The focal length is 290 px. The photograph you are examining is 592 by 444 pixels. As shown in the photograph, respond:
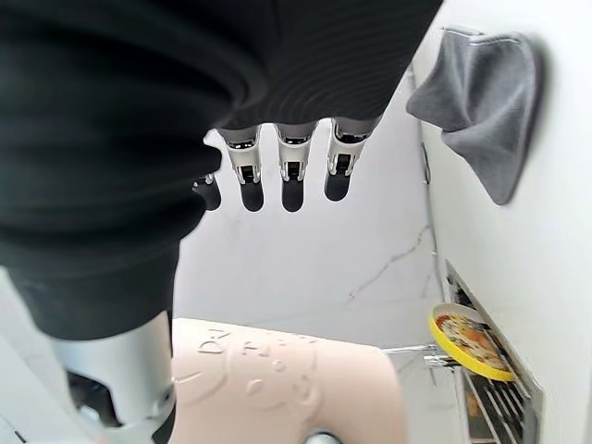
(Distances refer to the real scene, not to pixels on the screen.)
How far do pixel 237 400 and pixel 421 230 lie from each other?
665mm

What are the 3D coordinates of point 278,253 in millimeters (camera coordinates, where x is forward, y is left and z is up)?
(728, 7, -44)

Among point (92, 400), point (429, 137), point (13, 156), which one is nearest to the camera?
point (13, 156)

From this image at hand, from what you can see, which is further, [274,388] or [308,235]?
[308,235]

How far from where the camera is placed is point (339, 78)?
0.070 m

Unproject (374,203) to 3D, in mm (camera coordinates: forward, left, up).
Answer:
(681, -216, 78)

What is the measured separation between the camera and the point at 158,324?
0.069 m

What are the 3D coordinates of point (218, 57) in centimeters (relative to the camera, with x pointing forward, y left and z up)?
(5.1, 1.1, 3.1)

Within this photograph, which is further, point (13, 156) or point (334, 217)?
point (334, 217)

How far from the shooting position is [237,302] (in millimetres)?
764

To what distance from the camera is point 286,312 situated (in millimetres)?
762

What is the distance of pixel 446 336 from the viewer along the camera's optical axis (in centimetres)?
43.1

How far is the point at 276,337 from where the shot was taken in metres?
0.148

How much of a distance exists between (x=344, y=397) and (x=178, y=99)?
0.128m

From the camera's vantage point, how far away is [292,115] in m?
0.087

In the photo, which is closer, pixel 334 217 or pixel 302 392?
pixel 302 392

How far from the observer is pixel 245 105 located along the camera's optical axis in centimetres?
7.1

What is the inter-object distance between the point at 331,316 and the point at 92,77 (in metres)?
0.769

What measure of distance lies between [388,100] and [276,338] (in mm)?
115

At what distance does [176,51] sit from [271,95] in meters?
0.031

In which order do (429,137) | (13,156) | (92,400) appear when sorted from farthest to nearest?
(429,137) > (92,400) > (13,156)

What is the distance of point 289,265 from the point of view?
0.733m

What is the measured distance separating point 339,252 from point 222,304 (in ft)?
1.100
